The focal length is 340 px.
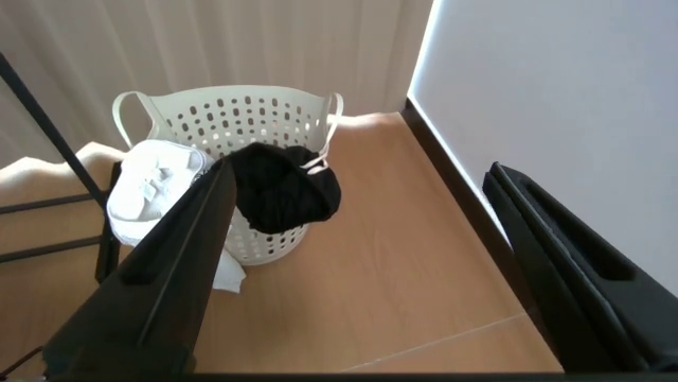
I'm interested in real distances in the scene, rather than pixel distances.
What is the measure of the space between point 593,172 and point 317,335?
2.211 ft

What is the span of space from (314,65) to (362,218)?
1.614 ft

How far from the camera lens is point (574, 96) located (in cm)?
67.6

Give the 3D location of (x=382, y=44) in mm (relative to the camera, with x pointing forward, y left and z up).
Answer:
(1082, -144, 462)

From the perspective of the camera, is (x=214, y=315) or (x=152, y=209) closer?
(x=152, y=209)

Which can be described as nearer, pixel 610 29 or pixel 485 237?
pixel 610 29

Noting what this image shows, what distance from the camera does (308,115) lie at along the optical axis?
87.9 cm

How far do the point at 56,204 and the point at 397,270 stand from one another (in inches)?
38.46

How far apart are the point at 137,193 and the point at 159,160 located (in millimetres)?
73

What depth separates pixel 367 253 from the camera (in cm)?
95.5

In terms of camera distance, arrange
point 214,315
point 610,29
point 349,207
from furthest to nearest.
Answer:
point 349,207 → point 214,315 → point 610,29

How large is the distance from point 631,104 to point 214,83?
0.984m

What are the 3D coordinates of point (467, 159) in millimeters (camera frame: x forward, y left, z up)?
(1031, -390, 95)

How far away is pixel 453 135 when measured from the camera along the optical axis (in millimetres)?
1076

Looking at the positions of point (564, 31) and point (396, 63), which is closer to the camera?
point (564, 31)

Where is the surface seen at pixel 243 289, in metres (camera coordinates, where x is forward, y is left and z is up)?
(0.861, 0.233, -0.242)

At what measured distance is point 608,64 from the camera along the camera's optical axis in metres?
0.605

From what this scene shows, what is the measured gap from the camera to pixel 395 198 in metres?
1.098

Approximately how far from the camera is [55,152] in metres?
1.007

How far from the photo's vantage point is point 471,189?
40.75 inches

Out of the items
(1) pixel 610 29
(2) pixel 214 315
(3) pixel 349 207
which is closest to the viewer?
(1) pixel 610 29

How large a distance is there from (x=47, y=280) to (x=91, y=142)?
44.1 centimetres

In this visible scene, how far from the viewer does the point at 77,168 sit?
79.9cm
